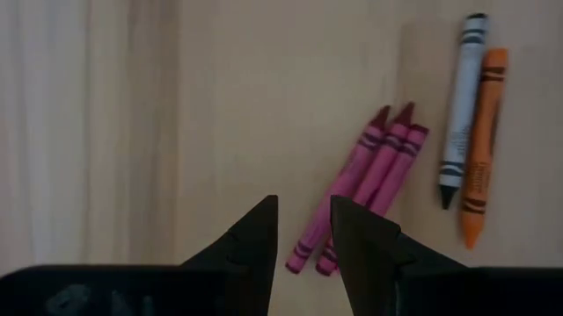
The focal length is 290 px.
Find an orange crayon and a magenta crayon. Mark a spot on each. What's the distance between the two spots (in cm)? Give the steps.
Orange crayon: at (495, 61), depth ≈ 12.7 cm
Magenta crayon: at (366, 147), depth ≈ 13.2 cm
Offset across the image ≈ 6.9 cm
Depth offset = 13.2 - 12.7 = 0.5 cm
Straight-line distance = √(offset across the image² + depth offset²) = √(6.9² + 0.5²) = 6.9 cm
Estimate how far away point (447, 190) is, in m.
0.131
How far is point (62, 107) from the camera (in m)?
0.150
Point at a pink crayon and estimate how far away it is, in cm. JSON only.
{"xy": [398, 132], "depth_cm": 13.1}
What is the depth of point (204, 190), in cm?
14.5
